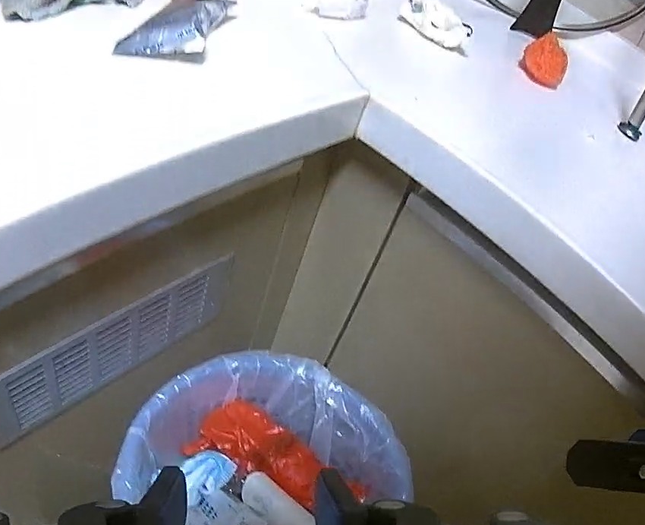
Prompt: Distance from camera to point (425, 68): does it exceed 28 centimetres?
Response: Yep.

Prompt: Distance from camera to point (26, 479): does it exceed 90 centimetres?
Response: Nope.

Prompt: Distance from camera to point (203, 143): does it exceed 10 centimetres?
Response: Yep.

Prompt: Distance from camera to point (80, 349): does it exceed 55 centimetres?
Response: Nope.

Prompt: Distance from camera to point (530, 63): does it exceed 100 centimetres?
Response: Nope.

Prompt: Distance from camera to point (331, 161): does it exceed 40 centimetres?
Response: Yep.

